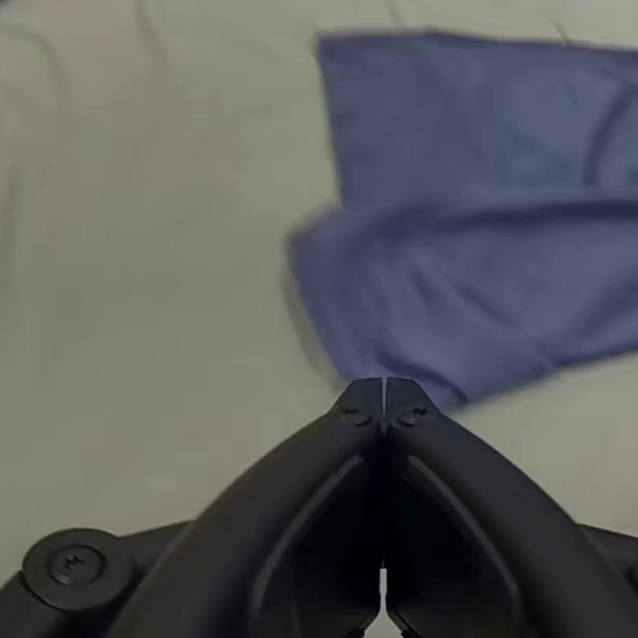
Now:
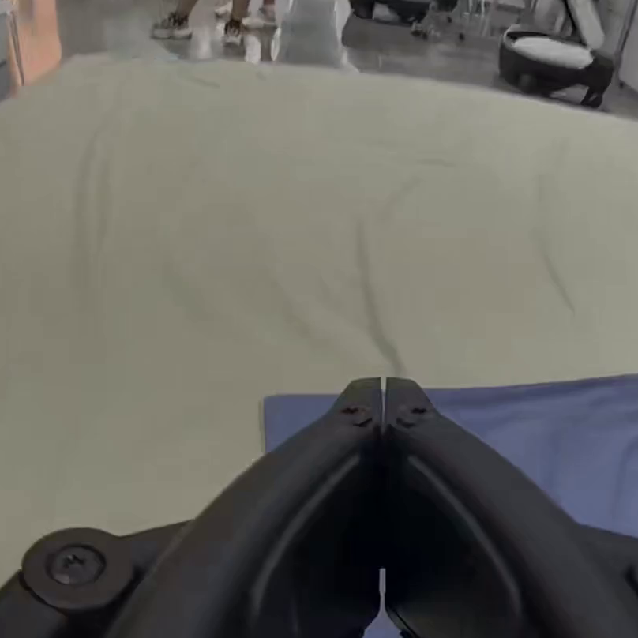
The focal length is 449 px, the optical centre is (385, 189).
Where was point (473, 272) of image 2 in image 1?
[491, 31]
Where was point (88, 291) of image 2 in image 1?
[156, 57]
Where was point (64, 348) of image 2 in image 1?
[138, 91]
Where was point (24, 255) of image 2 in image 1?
[93, 49]
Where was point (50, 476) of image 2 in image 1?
[126, 171]
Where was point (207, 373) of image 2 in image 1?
[267, 88]
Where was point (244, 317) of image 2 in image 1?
[296, 54]
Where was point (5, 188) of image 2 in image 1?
[65, 18]
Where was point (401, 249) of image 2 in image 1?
[427, 15]
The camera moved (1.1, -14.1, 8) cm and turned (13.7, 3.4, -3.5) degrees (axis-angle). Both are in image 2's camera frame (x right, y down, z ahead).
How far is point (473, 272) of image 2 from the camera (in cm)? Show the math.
Match in image 1: (491, 31)
Lens distortion: too large to triangulate
Depth by eye ≈ 45.2 cm
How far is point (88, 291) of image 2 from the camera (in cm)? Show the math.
Match in image 1: (156, 57)
Lens distortion: too large to triangulate
Depth by eye ≈ 33.6 cm
